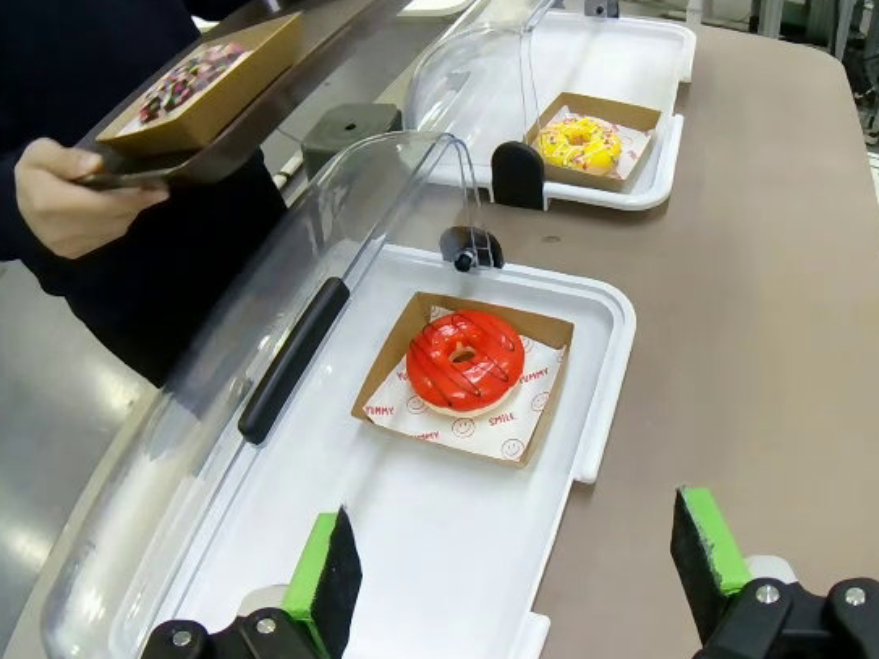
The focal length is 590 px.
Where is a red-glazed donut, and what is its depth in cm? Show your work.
Location: (465, 358)
Edges: (407, 362), (523, 362)
Size in the image = 523 - 407 = 116 px
Actual size ~ 9.1 cm
Depth = focal length * actual size / size in the image = 590 * 9.1 / 116 = 46.3 cm
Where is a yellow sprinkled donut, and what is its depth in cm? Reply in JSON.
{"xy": [573, 143], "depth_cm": 62.3}
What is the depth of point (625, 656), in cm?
34.3
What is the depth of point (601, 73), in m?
0.753
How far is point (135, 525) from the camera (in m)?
0.241
